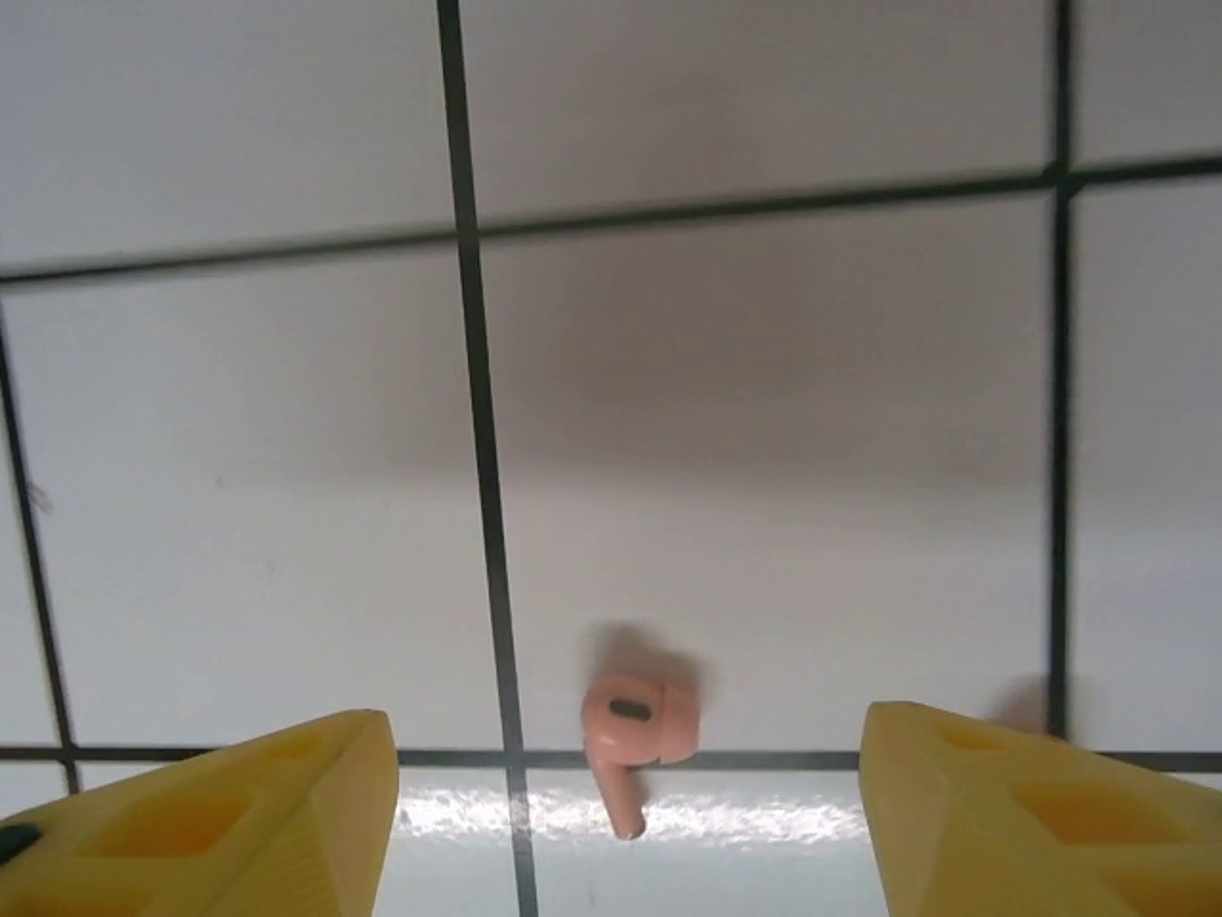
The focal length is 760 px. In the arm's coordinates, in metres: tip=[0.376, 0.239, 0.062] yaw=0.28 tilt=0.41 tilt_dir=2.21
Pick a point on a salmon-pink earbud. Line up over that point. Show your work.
Salmon-pink earbud: at (636, 736)
Spot straight below the gripper: (662, 630)
Error right in the picture ≈ -0.003 m
Error up in the picture ≈ -0.016 m
Picture right, in the arm's axes = (cos(yaw), sin(yaw)) = (cos(0.28), sin(0.28)) = (0.961, 0.276)
Picture up, in the arm's axes = (-sin(yaw), cos(yaw)) = (-0.276, 0.961)
Move = error right × picture right + error up × picture up = -0.003 × (0.961, 0.276) + (-0.016) × (-0.276, 0.961) = (0.002, -0.016) m
New position = tip + move = (0.376, 0.239) + (0.002, -0.016) = (0.378, 0.223) m
Distance to move = √(0.002² + (-0.016)²) = 0.016 m
Lined up already (within 0.02 m)? 0.016 < 0.02, so yes
